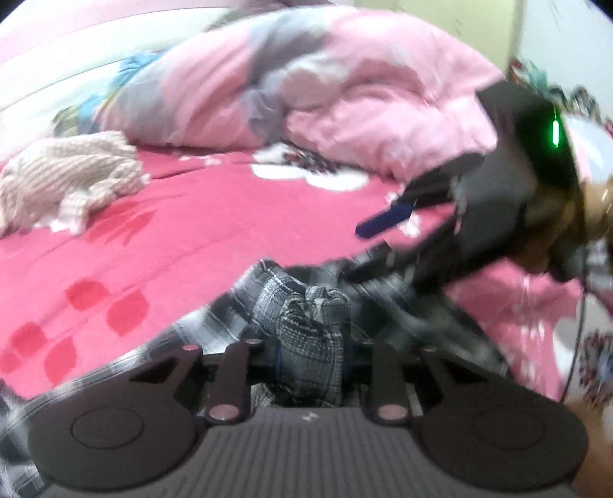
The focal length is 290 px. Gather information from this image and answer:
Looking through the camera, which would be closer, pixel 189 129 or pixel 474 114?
pixel 474 114

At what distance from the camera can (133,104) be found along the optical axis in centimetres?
40.8

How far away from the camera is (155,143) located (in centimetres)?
47.4

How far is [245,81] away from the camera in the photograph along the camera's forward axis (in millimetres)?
377

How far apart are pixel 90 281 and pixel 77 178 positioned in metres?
0.19

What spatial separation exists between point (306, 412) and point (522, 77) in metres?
1.88

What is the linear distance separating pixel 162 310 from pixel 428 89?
19.54 inches

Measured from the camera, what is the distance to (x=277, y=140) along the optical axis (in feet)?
1.51

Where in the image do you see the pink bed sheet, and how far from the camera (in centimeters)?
(172,229), 31.6 centimeters

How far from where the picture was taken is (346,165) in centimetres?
43.6

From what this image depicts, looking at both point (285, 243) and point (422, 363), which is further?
point (285, 243)

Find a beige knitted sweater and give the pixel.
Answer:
[66, 179]

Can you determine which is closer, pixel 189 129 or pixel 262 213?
pixel 262 213

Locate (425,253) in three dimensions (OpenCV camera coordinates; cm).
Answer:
(6.6, -0.4, 15.5)

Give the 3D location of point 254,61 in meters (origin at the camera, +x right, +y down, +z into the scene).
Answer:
(-0.083, -0.304, 0.356)

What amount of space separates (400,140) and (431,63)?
19.0 cm

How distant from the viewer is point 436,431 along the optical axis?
0.163ft

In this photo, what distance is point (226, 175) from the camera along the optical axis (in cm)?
41.0

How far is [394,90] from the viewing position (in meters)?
0.38
